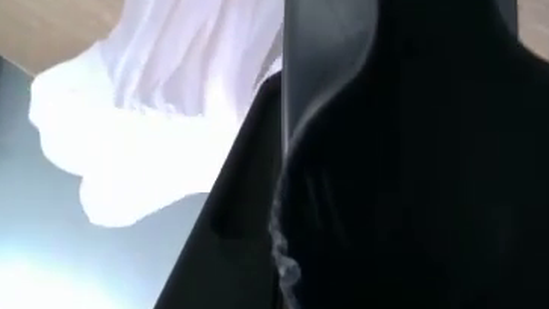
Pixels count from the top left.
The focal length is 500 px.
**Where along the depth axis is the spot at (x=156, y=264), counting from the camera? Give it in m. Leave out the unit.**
1.350

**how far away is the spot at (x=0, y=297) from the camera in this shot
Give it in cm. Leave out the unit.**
161.1

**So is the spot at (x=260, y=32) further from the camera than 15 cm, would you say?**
Yes.

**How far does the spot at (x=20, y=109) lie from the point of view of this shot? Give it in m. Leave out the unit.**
1.613

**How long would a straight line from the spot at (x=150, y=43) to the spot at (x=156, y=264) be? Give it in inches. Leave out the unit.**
44.0

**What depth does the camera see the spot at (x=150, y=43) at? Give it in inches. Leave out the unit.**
12.3

